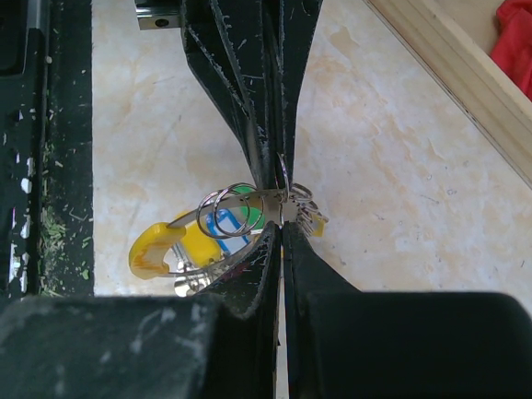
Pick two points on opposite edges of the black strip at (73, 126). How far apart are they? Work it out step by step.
Actual size: about 3.7 cm
Endpoints: (47, 126), (91, 126)
Apparent size = 91 - 47 = 44 px
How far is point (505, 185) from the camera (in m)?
0.36
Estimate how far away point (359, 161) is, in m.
0.33
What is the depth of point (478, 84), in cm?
34.8
